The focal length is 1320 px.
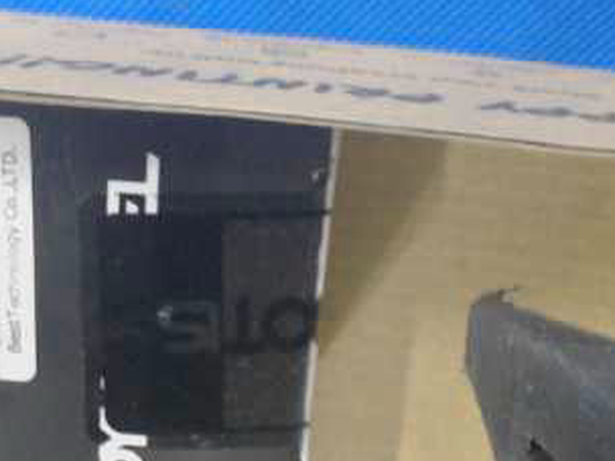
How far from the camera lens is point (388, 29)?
210mm

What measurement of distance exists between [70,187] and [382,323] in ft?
0.259

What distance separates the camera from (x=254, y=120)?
15.5cm

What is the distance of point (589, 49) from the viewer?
0.211 m

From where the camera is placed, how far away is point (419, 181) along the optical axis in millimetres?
216

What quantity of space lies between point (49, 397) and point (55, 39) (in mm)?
50

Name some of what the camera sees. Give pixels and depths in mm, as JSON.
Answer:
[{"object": "brown corrugated cardboard box", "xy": [208, 76], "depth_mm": 164}, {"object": "small black squarish box", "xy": [149, 342], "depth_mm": 165}]

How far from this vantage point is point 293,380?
0.168 metres

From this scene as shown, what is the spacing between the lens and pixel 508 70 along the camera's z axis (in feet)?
0.644

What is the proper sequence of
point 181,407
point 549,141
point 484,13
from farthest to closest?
point 484,13
point 181,407
point 549,141

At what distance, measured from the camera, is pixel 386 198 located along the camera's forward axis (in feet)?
0.711

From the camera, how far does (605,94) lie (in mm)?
184

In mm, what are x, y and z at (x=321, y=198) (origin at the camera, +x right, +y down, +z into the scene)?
(2, -4, 159)

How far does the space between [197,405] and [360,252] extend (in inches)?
2.34

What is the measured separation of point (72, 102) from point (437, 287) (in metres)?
0.094

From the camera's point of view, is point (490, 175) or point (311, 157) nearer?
point (311, 157)

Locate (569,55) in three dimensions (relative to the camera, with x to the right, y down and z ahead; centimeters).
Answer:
(4.0, -2.7, 21.1)

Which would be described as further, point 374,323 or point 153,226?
point 374,323
